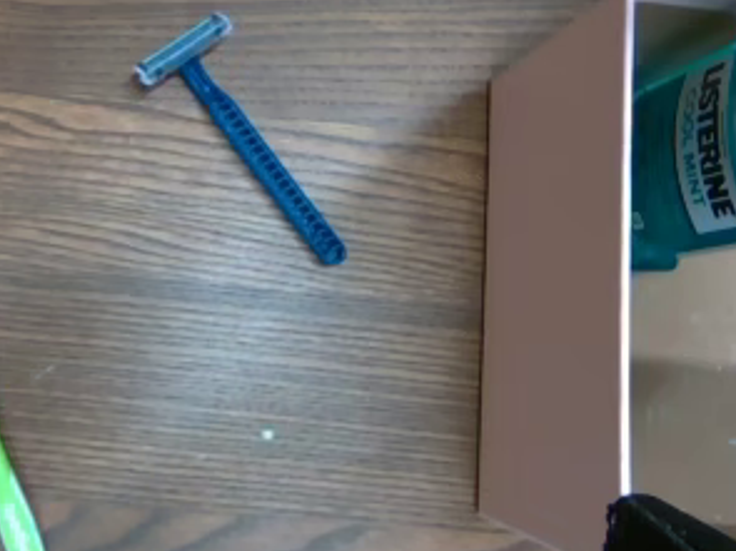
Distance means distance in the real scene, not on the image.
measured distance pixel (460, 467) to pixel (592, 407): 9.2cm
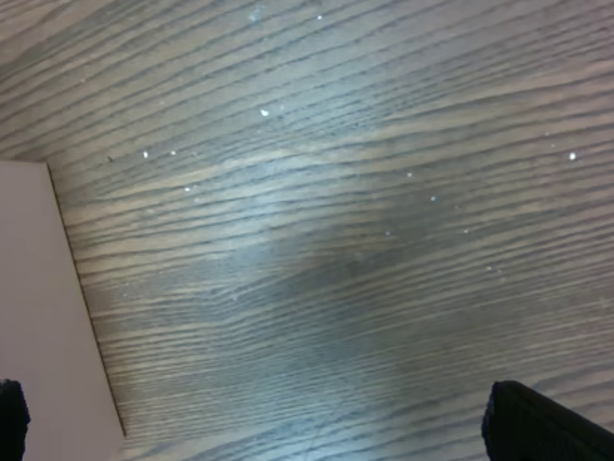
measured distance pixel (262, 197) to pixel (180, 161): 5.4cm
